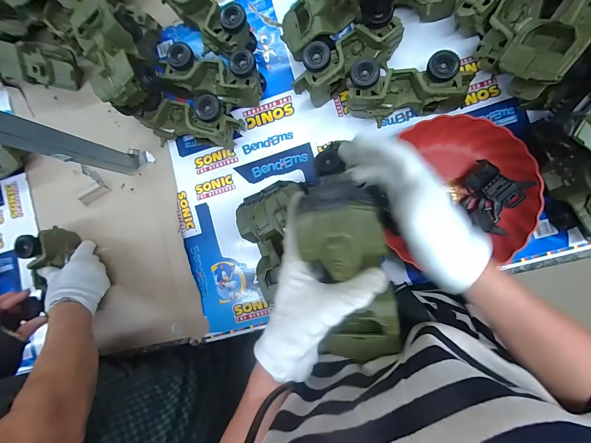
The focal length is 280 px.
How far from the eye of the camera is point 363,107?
46.1 centimetres

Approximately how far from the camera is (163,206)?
22.29 inches

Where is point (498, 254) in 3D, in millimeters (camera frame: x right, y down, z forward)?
(315, 51, 442)

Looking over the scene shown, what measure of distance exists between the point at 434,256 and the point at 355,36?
39.0cm

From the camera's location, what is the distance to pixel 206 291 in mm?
543

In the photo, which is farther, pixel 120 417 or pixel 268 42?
pixel 268 42

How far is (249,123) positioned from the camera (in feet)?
1.769

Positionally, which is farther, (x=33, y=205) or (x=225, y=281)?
(x=33, y=205)

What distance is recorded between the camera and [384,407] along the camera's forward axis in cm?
20.1

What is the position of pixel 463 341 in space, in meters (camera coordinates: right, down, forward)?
(0.165, 0.118, 0.279)

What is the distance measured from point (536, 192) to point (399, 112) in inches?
9.54

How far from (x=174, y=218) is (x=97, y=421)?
1.074ft

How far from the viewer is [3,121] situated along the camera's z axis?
0.352 m

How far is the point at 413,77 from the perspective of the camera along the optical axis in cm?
43.6

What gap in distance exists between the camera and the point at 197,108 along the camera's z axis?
0.469 m

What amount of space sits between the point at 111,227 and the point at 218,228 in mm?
235

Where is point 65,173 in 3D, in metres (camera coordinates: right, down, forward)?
(-0.463, -0.097, 0.572)

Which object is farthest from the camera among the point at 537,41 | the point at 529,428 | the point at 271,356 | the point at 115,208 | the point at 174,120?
the point at 115,208

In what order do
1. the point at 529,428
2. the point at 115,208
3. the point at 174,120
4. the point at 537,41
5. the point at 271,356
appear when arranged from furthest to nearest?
1. the point at 115,208
2. the point at 174,120
3. the point at 537,41
4. the point at 271,356
5. the point at 529,428

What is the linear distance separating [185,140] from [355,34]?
35.3cm

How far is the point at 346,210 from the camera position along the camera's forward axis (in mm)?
241

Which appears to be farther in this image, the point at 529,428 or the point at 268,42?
the point at 268,42

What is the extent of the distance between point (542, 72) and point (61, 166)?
810 mm
